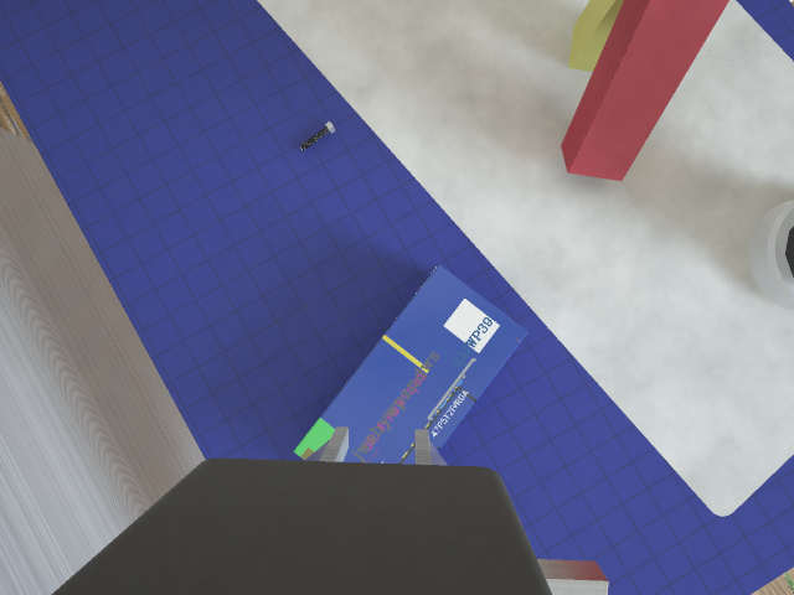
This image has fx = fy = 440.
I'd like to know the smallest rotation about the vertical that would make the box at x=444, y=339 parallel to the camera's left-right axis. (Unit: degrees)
52°
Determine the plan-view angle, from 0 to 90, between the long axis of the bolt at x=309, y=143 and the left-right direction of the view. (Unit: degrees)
38°
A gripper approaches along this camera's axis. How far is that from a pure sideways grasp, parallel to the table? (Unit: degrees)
86°
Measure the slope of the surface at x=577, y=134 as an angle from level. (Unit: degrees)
90°
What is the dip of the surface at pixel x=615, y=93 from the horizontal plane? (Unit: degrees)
54°
